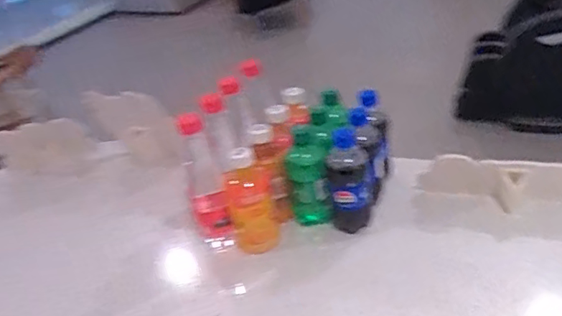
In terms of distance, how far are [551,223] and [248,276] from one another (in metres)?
0.445

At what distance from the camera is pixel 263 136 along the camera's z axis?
2.580 ft

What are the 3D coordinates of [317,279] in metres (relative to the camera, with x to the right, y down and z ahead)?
(0.052, 0.168, 0.725)

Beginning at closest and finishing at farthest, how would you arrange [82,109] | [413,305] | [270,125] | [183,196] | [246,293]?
[413,305]
[246,293]
[270,125]
[183,196]
[82,109]

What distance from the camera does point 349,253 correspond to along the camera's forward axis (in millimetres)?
756

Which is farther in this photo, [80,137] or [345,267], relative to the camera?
[80,137]

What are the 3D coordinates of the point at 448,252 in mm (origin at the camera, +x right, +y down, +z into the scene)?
(234, 133, 713)

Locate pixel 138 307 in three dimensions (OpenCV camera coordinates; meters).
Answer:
(-0.190, 0.204, 0.739)

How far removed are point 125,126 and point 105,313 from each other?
0.378 meters

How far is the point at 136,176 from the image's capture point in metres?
1.022

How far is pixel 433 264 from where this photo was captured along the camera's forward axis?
69.8 cm

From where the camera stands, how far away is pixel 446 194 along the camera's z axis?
83.3 cm

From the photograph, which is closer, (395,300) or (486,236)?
(395,300)

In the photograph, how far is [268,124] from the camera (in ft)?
2.668

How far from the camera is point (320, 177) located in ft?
2.506

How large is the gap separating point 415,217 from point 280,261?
0.218 metres

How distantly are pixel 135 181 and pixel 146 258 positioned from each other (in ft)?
0.722

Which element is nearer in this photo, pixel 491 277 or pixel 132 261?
pixel 491 277

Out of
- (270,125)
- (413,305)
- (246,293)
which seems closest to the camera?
(413,305)

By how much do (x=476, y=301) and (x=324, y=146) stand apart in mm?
301

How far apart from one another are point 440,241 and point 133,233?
0.493 meters

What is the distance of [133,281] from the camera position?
0.798m

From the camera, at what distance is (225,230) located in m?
0.786
